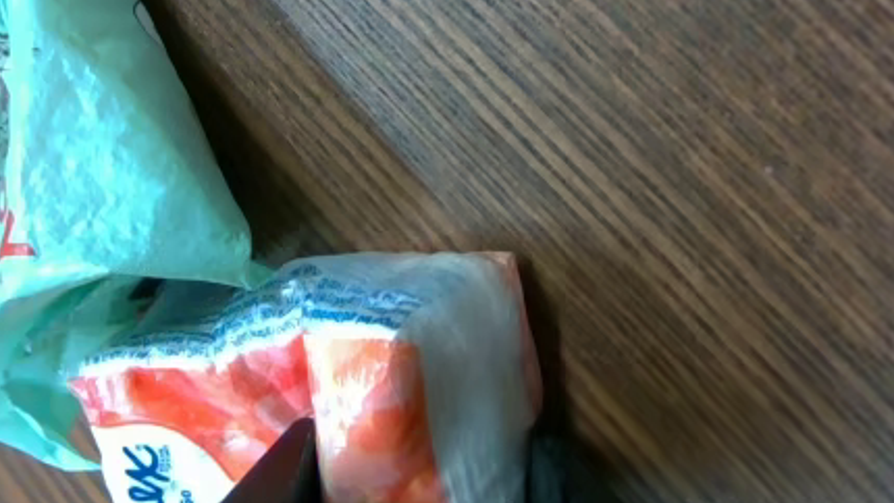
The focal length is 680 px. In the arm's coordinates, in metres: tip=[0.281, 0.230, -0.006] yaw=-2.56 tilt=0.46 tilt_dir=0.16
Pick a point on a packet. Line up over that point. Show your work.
Packet: at (375, 343)
Going straight down, the gripper lands at: (424, 451)
Offset right in the image ≈ 0.004 m
Offset up in the image ≈ 0.026 m
Image right, in the arm's axes = (cos(yaw), sin(yaw)) = (cos(-2.56), sin(-2.56)) = (-0.836, -0.549)
Image up, in the arm's axes = (-sin(yaw), cos(yaw)) = (0.549, -0.836)
Move = offset right × image right + offset up × image up = 0.004 × (-0.836, -0.549) + 0.026 × (0.549, -0.836) = (0.011, -0.024) m
Target = tip + move = (0.281, 0.230) + (0.011, -0.024) = (0.292, 0.206) m
Length of the move = √(0.011² + (-0.024)²) = 0.026 m
Lined up before moving (within 0.02 m)? 0.026 ≥ 0.02, so no
